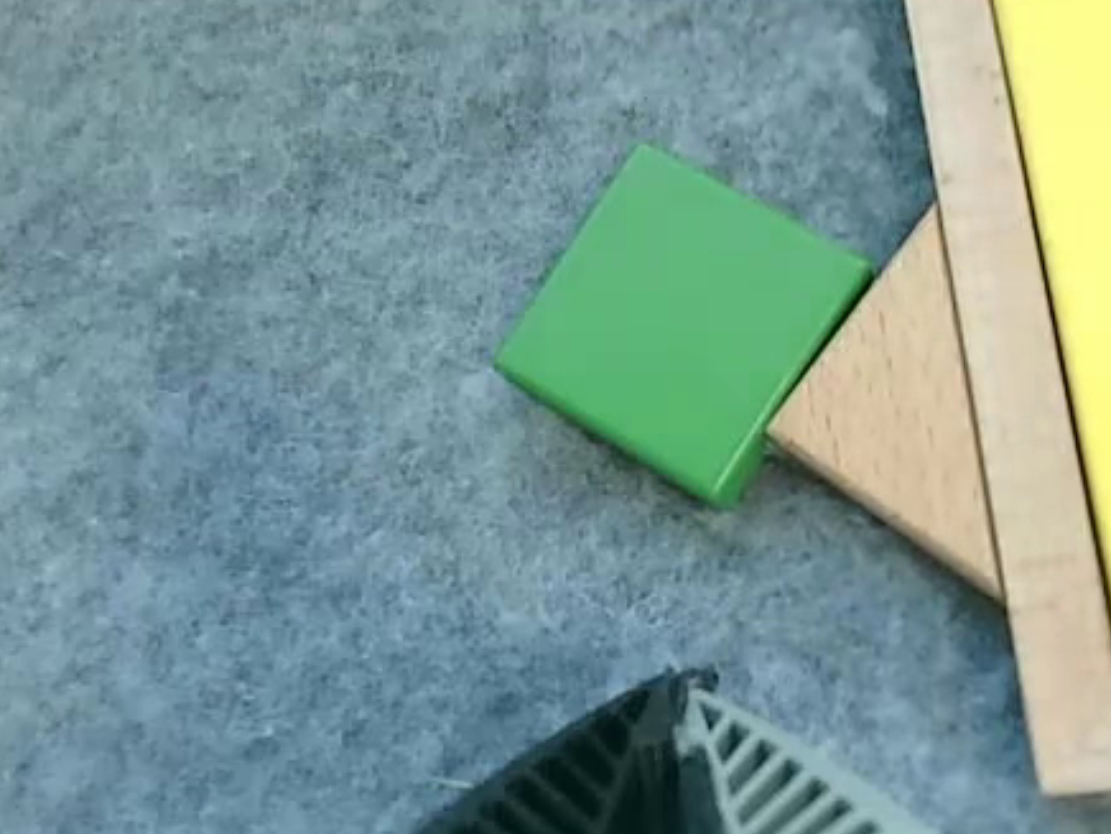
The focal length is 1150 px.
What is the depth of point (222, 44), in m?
0.18
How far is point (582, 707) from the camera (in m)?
0.15
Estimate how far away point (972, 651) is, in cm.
13.5
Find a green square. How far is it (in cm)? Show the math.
Position in the image: (689, 304)
Edges: (609, 440), (753, 200)
Size in pixels = sqrt((753 - 609)^2 + (440 - 200)^2) = 280 px
Physical size: about 3.4 cm
Depth = focal length * physical size / size in pixels = 1150 * 3.4 / 280 = 14.0 cm
